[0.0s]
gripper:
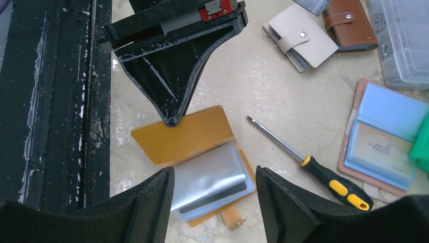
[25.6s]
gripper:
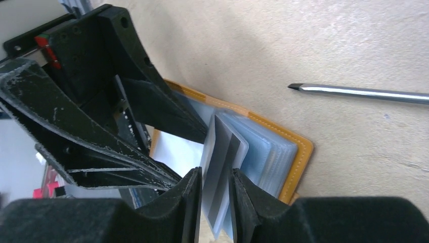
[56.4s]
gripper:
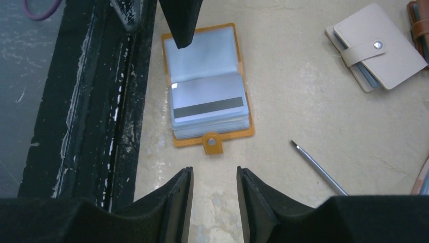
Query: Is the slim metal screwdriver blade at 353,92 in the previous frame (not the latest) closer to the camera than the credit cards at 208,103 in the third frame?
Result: yes
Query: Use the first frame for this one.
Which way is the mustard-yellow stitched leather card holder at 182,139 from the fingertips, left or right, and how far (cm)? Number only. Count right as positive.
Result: -3.6
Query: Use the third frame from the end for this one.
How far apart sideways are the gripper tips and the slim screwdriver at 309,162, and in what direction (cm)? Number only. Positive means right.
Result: 12.4
